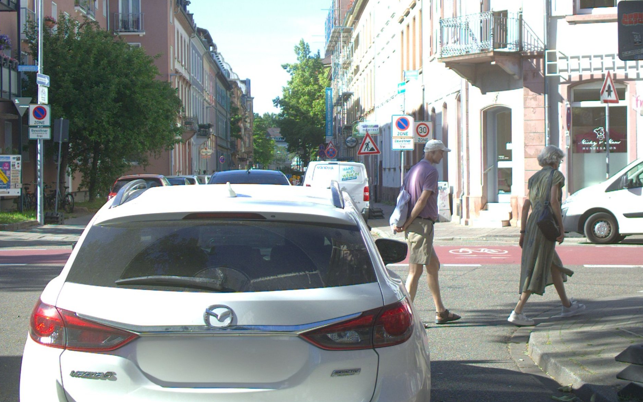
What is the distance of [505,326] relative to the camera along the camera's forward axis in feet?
37.5

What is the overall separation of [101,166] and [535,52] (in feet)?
86.7

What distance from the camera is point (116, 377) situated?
14.8 ft

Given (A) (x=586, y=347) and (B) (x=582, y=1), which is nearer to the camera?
(A) (x=586, y=347)

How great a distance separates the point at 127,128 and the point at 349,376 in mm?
38318

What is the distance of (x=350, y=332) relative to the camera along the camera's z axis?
4.56 metres

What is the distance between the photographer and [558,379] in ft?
28.9

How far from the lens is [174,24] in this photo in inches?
2675

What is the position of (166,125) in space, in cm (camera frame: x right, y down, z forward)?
(-567, -275, 4302)

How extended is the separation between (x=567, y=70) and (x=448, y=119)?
861 centimetres

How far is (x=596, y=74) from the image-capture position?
27995mm

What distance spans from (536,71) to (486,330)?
18171 mm

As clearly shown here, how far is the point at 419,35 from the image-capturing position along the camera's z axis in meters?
45.9

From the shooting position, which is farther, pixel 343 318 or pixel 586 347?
pixel 586 347

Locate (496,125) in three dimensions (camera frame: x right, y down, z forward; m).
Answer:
(4.48, -1.92, 29.99)

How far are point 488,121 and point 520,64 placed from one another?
2.08 metres

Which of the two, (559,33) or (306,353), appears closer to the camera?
(306,353)

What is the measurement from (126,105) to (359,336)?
37.9 m

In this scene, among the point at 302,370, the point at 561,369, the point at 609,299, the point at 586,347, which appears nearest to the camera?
the point at 302,370

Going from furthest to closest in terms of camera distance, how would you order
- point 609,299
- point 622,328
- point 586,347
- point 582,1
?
point 582,1
point 609,299
point 622,328
point 586,347

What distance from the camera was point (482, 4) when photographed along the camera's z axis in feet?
98.3

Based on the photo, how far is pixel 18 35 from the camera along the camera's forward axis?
43.0 metres

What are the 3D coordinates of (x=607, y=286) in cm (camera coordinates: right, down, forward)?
(370, 110, 1522)
